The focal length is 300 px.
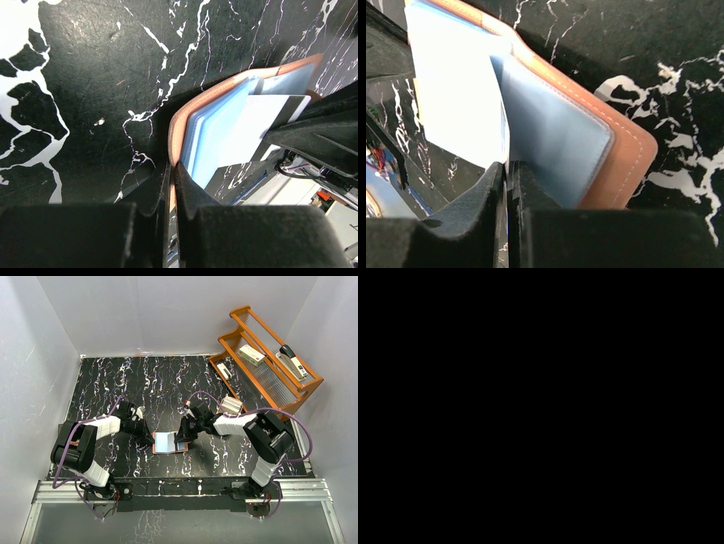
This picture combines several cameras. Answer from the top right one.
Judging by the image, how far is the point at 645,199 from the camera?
125 mm

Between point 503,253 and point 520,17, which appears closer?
point 520,17

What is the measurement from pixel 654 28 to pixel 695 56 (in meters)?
0.015

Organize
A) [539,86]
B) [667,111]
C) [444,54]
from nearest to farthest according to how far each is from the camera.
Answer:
[667,111], [539,86], [444,54]

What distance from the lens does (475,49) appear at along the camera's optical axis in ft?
0.479

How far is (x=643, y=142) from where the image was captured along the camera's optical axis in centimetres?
10.6

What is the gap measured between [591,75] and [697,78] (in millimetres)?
38

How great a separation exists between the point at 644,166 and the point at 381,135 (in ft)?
1.145

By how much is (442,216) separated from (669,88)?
3.09 inches

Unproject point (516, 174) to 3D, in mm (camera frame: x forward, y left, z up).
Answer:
(120, 11, -16)

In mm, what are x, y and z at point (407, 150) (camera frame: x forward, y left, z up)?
(319, 149, -18)

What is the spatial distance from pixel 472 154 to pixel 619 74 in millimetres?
116

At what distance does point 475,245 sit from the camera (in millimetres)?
67

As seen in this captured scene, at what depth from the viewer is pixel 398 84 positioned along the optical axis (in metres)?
0.254

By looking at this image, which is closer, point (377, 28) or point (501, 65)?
point (501, 65)

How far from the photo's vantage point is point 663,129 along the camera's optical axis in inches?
4.22

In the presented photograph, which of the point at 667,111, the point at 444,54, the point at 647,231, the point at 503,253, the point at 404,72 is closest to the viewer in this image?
the point at 647,231

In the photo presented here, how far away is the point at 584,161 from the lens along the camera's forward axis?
12.3cm

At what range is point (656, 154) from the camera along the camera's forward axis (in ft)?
0.349

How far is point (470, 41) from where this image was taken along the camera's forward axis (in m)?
0.146

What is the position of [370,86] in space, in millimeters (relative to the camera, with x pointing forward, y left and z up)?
(316, 190, 52)

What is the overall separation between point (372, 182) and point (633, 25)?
0.604m

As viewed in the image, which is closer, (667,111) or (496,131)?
(667,111)
